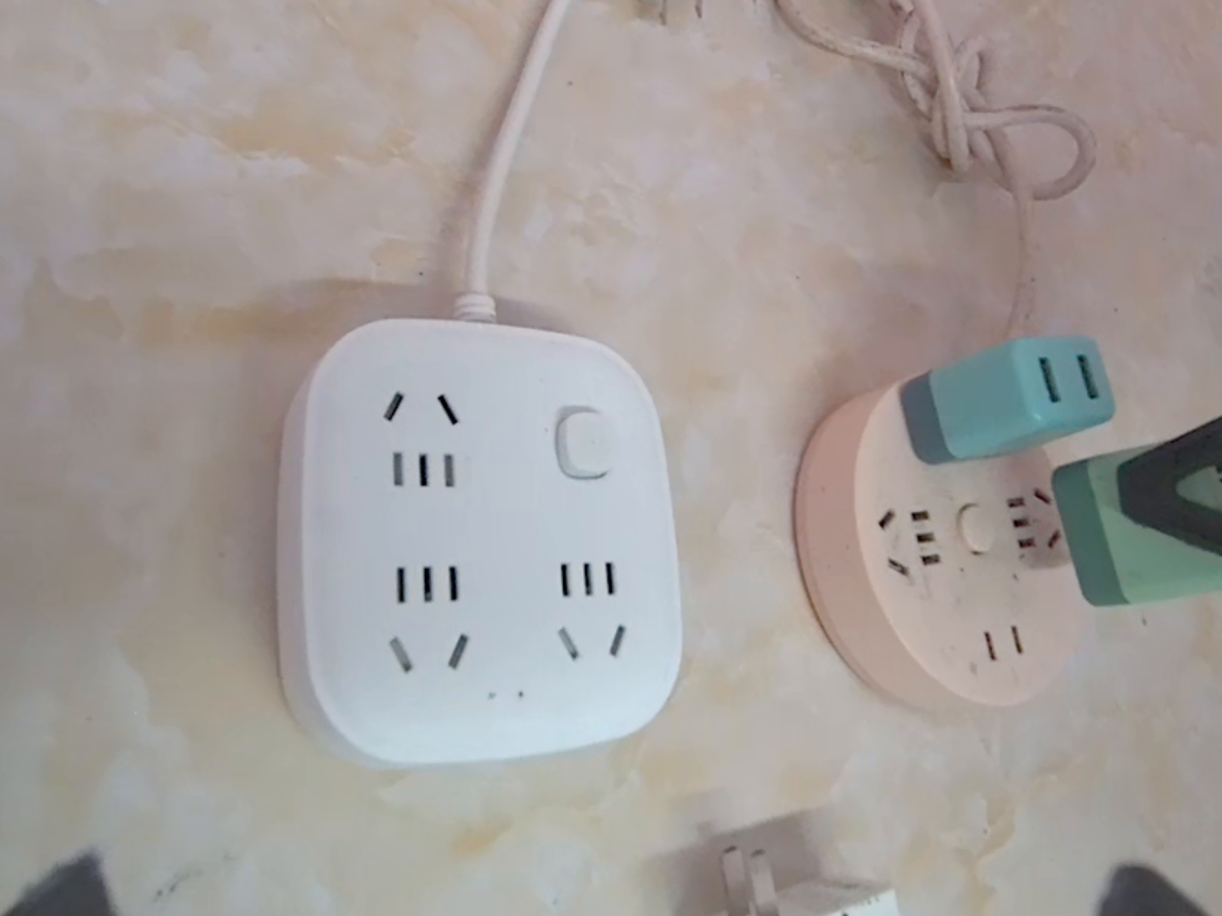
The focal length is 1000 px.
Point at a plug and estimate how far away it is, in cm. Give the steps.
Position in the image: (1013, 397)
Endpoints: (910, 428), (1104, 368)
Span in pixels = √((1104 − 910)² + (428 − 368)²) = 203 px
Real span ≈ 5.8 cm
Distance = focal length × real span / span in pixels = 1000 × 5.8 / 203 = 28.6 cm
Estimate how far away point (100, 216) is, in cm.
24.7
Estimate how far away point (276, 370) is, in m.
0.26
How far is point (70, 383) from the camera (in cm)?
23.3
